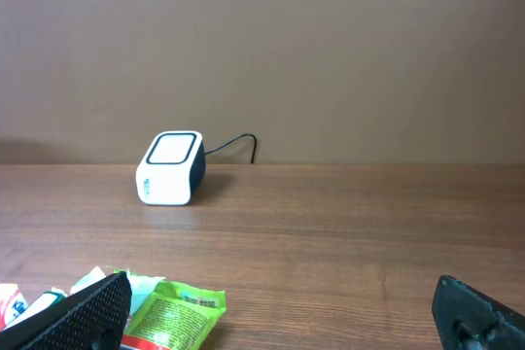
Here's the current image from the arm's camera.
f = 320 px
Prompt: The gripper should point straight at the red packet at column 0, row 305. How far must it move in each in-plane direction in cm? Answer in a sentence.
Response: Pointing the fingers straight at the red packet at column 0, row 305 calls for a shift of 24.5cm to the left and 14.6cm down.

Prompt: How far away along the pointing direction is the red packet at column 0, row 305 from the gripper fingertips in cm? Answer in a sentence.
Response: The forward offset of the red packet at column 0, row 305 from the gripper's fingertips along the approach axis is 12.6cm.

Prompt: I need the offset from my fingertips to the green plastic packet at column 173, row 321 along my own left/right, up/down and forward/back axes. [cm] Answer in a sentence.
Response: In the end effector's own frame, reaching the green plastic packet at column 173, row 321 takes a move of 9.1cm to the left, 14.8cm down and 11.4cm forward.

